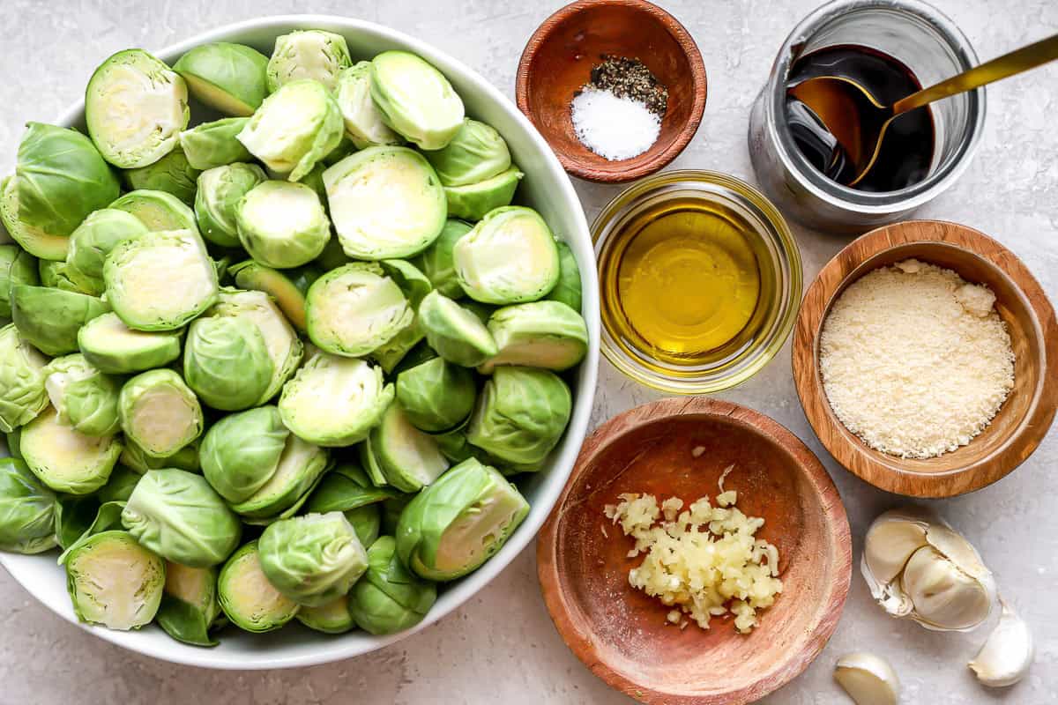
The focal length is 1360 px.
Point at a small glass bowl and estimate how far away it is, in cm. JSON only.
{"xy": [771, 261], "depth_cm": 52.2}
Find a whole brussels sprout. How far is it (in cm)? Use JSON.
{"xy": [181, 519], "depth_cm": 43.3}
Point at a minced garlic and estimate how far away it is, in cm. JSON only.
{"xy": [699, 557], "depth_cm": 50.7}
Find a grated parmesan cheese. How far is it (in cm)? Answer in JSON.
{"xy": [916, 359], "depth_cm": 50.0}
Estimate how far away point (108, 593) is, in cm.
44.7
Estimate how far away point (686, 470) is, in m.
0.526
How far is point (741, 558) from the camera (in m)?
0.510
